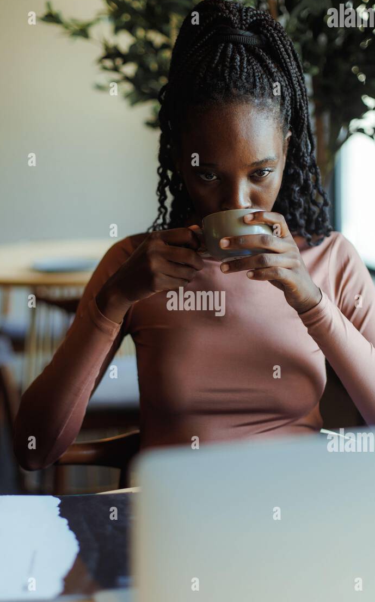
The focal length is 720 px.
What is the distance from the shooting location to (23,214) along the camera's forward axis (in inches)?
168

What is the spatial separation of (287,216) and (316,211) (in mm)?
61

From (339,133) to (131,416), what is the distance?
1.01 m

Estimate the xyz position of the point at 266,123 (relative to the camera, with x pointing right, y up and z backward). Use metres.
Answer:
(0.12, 0.27, -1.10)

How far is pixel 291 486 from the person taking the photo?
20.1 inches

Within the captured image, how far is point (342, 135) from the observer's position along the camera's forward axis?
241cm

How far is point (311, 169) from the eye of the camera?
1296mm

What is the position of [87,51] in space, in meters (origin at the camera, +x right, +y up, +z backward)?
(-0.58, 1.44, -4.25)

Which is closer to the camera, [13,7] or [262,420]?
[262,420]

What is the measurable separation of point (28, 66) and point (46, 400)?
11.3ft

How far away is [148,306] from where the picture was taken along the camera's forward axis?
4.03 feet

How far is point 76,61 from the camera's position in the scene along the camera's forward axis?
13.9ft

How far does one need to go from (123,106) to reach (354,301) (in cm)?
339

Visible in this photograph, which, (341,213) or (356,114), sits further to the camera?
(341,213)

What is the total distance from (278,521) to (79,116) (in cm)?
403

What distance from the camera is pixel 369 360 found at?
1.10 metres

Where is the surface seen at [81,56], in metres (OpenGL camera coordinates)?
(-0.61, 1.41, -4.24)

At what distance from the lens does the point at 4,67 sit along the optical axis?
4137mm

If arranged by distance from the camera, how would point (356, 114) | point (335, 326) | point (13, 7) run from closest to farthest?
1. point (335, 326)
2. point (356, 114)
3. point (13, 7)

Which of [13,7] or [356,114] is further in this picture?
[13,7]

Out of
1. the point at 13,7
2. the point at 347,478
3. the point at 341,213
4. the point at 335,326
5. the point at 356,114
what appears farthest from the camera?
the point at 13,7

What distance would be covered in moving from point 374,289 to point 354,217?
6.95 feet

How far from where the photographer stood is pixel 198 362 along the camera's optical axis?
1186mm
